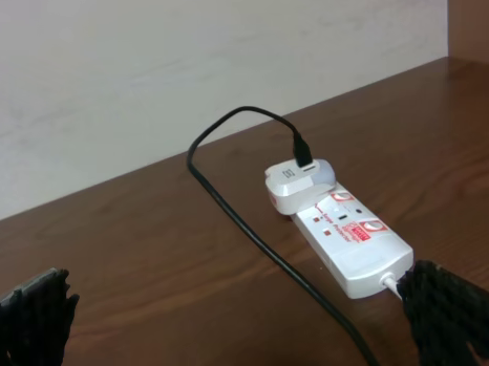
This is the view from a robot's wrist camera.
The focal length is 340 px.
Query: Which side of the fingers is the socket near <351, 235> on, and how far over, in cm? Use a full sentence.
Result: Lining my fingers up with the socket near <351, 235> takes a sideways move of 10.8cm to the right.
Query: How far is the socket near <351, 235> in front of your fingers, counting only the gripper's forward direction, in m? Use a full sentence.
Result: Measured along the approach axis, the fingertips are short of the socket near <351, 235> by 0.180m.
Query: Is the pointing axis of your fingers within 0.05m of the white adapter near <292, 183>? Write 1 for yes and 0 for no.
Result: 0
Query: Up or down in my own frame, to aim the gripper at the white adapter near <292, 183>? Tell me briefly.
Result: Go down.
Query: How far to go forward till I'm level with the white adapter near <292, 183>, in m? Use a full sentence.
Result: The forward distance from the fingertips along the tool axis to the white adapter near <292, 183> is 0.239m.
